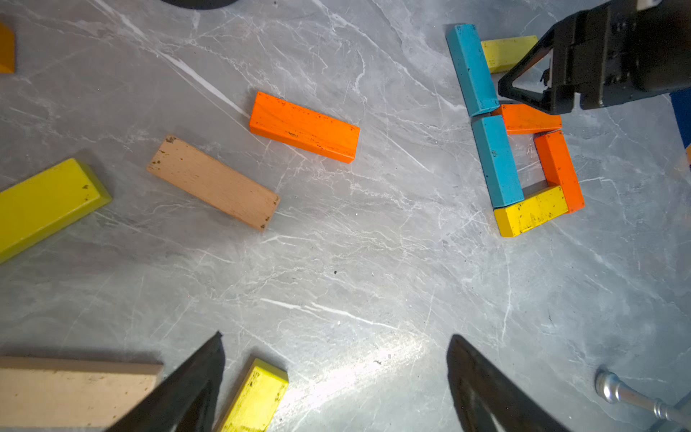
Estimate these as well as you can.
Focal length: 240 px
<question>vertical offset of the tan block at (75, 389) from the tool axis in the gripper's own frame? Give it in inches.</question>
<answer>down: 2.7</answer>
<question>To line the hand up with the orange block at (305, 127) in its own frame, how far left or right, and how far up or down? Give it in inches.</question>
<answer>left: 1.0 and up: 2.2</answer>
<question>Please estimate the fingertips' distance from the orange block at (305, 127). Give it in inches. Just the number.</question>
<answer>6.1</answer>
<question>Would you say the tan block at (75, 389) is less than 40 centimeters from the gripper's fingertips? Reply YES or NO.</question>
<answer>YES.</answer>
